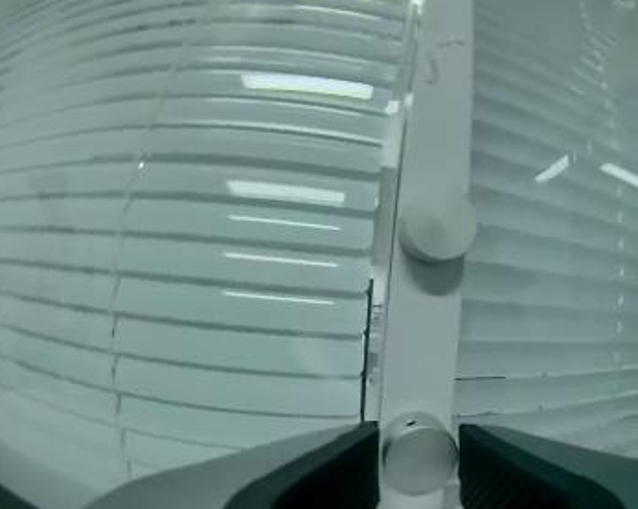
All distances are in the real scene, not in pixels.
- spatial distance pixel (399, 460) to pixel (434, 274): 76 millimetres.
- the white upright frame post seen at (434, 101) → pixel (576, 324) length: 158 millimetres.
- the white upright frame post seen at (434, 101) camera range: 126 millimetres.
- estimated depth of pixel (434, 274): 109 millimetres.
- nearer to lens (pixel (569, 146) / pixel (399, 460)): Pixel (399, 460).
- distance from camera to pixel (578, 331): 116 millimetres.
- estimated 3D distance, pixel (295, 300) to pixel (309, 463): 82 millimetres.
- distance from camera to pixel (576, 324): 117 millimetres.
